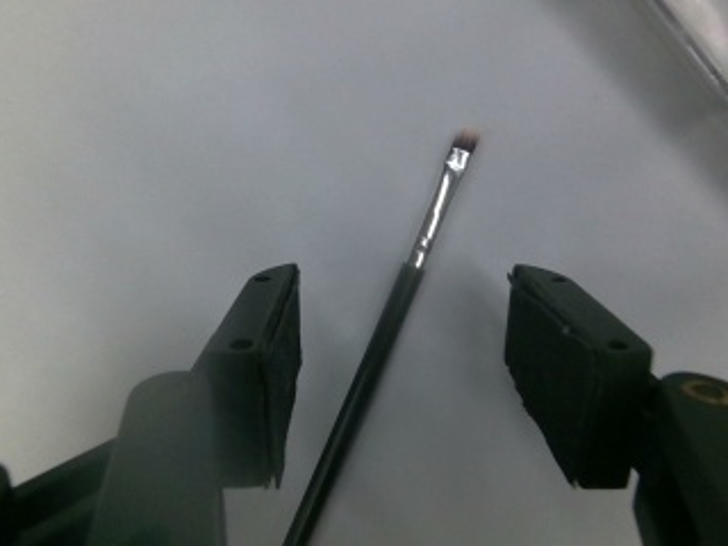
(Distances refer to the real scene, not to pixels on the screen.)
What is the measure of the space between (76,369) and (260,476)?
3.34 inches

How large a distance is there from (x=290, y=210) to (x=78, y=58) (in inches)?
2.60

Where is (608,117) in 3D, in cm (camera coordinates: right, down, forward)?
(6.0, -3.8, 12.0)

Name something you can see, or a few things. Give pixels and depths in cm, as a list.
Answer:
- brush [392, 331]: 12.2 cm

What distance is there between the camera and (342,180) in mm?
122

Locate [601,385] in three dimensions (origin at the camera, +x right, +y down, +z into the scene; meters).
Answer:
(0.032, 0.015, 0.067)

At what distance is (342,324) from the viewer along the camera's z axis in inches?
4.87

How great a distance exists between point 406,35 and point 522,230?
5.6cm

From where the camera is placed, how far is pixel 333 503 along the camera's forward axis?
12.5 centimetres

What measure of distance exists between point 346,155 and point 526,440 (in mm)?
84

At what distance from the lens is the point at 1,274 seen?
126 mm

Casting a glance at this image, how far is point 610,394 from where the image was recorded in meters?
0.07

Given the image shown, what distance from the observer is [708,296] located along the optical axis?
12.1 centimetres

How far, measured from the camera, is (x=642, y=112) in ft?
0.39

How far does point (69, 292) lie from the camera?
0.413 ft
